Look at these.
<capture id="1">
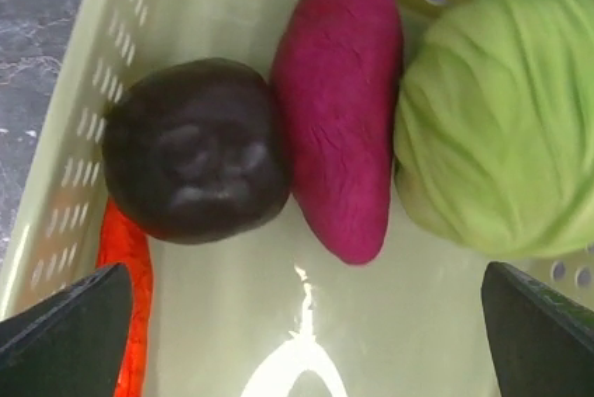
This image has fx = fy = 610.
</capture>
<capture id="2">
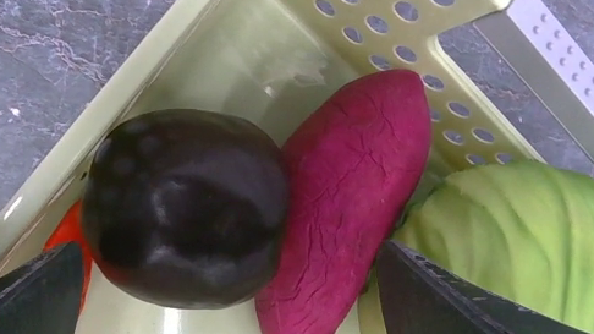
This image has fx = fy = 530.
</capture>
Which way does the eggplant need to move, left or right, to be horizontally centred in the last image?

right

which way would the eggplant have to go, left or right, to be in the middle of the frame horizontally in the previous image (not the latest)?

right

